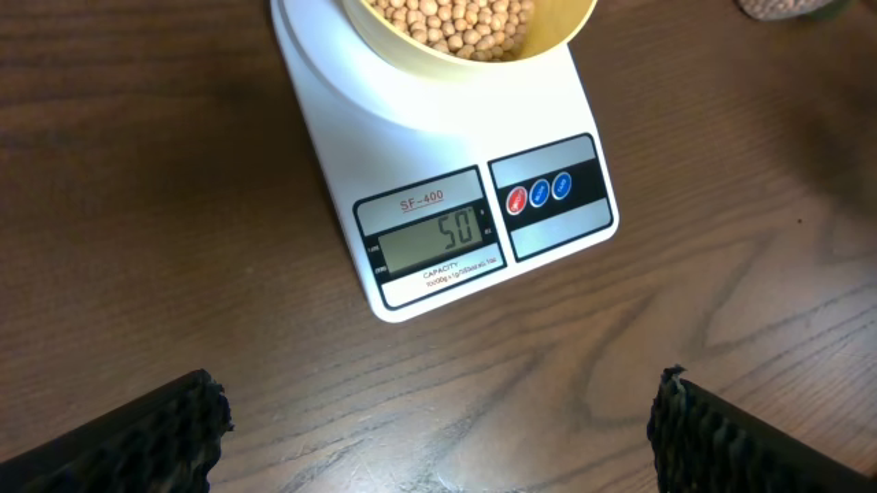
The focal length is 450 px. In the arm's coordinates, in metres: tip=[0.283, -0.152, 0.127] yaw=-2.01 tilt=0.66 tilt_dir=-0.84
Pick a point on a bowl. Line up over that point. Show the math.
Bowl: pixel (473, 29)
Going straight down, the gripper lands at: (361, 351)
Gap right in the image ≈ 0.038 m
Gap up in the image ≈ 0.147 m
Image right, in the arm's axes = (cos(yaw), sin(yaw)) = (cos(-2.01), sin(-2.01)) = (-0.425, -0.905)
Image up, in the arm's axes = (-sin(yaw), cos(yaw)) = (0.905, -0.425)
Move = gap right × image right + gap up × image up = 0.038 × (-0.425, -0.905) + 0.147 × (0.905, -0.425) = (0.117, -0.097) m
Goal = tip + move = (0.283, -0.152) + (0.117, -0.097) = (0.400, -0.249) m
Length of the move = √(0.117² + (-0.097)²) = 0.152 m
Already lined up (within 0.02 m)? 0.152 ≥ 0.02, so no
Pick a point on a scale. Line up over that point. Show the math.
Scale: pixel (452, 193)
Going straight down, the gripper lands at: (361, 351)
Gap right in the image ≈ 0.039 m
Gap up in the image ≈ 0.078 m
Image right, in the arm's axes = (cos(yaw), sin(yaw)) = (cos(-2.01), sin(-2.01)) = (-0.425, -0.905)
Image up, in the arm's axes = (-sin(yaw), cos(yaw)) = (0.905, -0.425)
Move = gap right × image right + gap up × image up = 0.039 × (-0.425, -0.905) + 0.078 × (0.905, -0.425) = (0.054, -0.068) m
Goal = tip + move = (0.283, -0.152) + (0.054, -0.068) = (0.337, -0.220) m
Length of the move = √(0.054² + (-0.068)²) = 0.087 m
Already lined up (within 0.02 m)? 0.087 ≥ 0.02, so no
